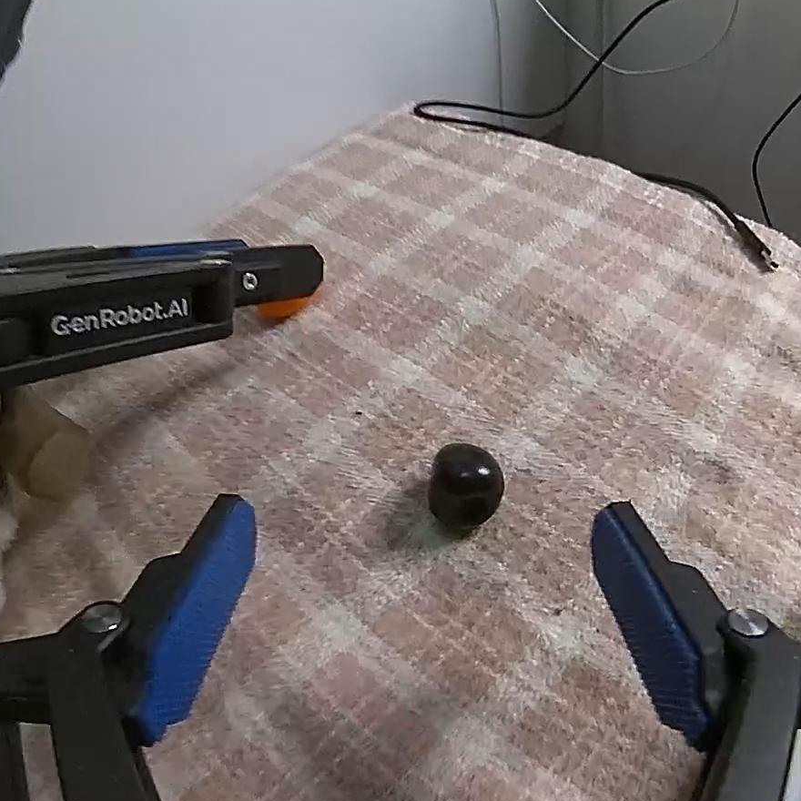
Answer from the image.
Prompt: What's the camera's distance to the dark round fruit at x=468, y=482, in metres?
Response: Approximately 0.150 m.

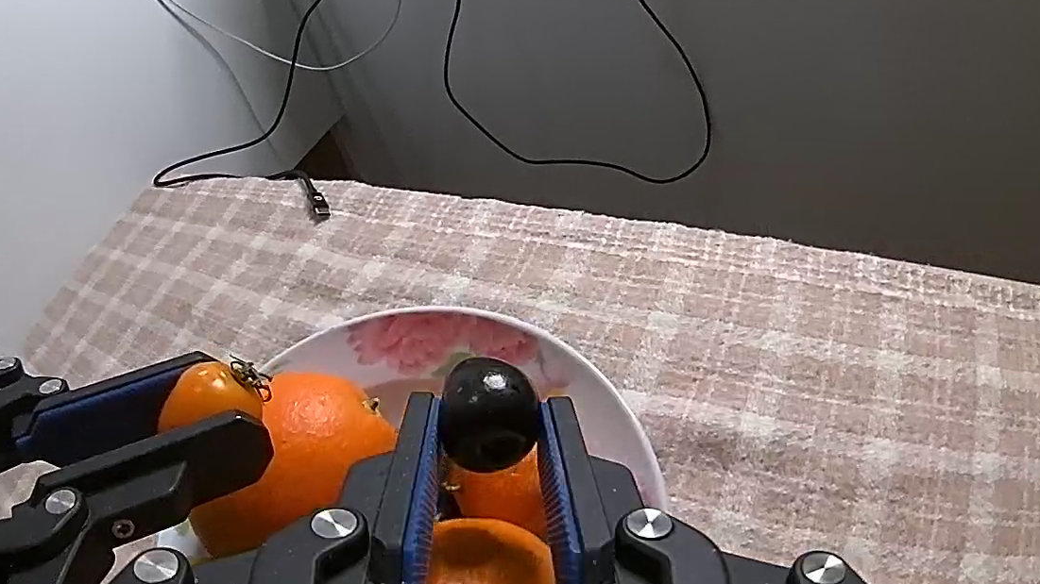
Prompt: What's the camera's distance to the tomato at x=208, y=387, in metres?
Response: Approximately 0.118 m.

